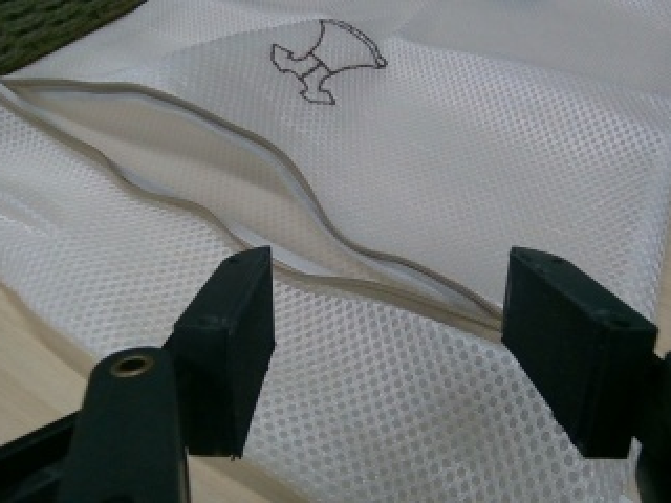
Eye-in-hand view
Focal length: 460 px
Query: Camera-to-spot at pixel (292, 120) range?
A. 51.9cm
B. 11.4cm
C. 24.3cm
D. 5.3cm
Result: C
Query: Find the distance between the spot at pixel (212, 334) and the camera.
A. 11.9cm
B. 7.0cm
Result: B
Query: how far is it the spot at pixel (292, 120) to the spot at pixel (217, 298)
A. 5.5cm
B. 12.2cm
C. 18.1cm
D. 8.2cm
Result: C
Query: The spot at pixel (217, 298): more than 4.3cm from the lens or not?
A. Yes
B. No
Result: A
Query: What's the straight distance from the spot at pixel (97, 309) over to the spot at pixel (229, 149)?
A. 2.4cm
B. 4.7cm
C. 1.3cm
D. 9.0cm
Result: D
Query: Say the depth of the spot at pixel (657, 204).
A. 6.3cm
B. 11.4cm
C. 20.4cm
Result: C
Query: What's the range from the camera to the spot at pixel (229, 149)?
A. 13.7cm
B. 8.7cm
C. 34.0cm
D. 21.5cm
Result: D
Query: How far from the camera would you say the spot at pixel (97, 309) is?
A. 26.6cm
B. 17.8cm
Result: B
